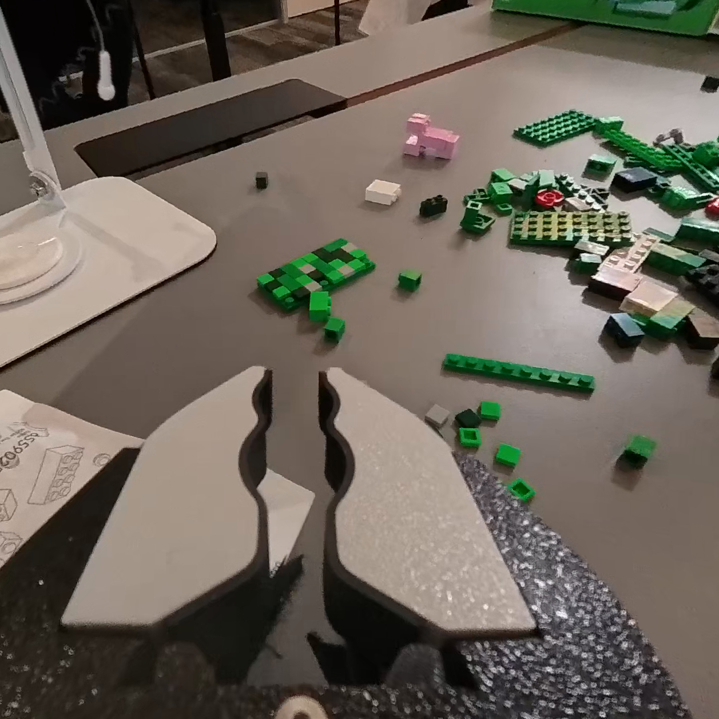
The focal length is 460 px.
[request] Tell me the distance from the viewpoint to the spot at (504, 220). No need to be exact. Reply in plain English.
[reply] It's roughly 327 mm from the lens.
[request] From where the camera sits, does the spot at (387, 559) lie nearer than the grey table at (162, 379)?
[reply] yep
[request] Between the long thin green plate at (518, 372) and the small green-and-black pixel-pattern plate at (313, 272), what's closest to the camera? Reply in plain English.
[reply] The long thin green plate is closer.
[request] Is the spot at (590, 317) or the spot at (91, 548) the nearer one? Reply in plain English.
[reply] It's the spot at (91, 548).
